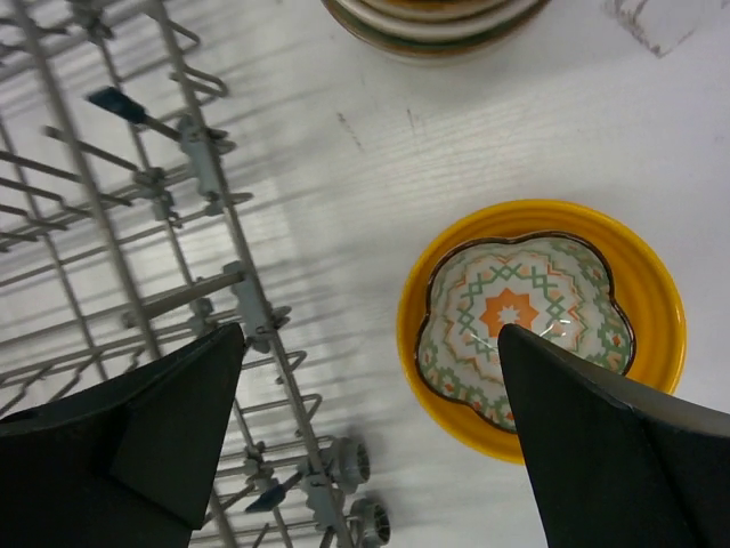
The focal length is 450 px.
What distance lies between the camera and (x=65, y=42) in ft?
0.961

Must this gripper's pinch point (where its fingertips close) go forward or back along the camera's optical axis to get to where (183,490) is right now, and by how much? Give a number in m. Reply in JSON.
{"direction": "back", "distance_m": 0.045}

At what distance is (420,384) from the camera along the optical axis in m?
0.224

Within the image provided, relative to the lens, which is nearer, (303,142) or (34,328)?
(303,142)

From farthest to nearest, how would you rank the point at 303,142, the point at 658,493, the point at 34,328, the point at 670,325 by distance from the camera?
1. the point at 34,328
2. the point at 303,142
3. the point at 670,325
4. the point at 658,493

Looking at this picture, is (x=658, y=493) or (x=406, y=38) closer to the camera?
(x=658, y=493)

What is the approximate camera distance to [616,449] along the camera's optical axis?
0.079 meters

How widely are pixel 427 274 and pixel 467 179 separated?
8.1 centimetres

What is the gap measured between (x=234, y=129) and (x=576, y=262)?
0.718ft

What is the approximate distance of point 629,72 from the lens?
244 mm

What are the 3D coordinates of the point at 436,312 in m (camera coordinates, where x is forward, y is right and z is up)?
(0.230, 0.032, -0.016)

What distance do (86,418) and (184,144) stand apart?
16.9 cm

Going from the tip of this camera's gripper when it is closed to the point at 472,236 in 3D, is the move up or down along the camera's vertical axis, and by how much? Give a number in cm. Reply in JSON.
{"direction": "up", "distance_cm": 3.9}

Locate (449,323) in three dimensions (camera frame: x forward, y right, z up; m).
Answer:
(0.231, 0.039, -0.022)

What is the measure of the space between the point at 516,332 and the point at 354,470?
0.185 meters

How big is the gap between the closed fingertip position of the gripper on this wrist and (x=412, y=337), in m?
0.078

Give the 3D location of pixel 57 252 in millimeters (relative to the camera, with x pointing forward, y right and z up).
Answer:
(314, -224, 20)

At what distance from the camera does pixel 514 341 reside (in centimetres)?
13.6

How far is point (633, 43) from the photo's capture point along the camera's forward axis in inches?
9.50

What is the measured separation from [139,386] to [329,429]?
240 mm

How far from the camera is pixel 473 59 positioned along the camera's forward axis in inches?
10.08

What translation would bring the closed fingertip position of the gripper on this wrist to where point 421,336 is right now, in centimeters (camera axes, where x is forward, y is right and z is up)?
(7.6, 2.5, -1.0)

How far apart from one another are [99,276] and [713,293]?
0.395m

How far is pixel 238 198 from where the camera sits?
0.237 meters

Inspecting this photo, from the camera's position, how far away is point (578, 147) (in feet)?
0.838

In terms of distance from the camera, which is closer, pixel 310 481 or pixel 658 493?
pixel 658 493

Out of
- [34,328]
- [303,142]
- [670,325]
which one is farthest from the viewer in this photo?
[34,328]
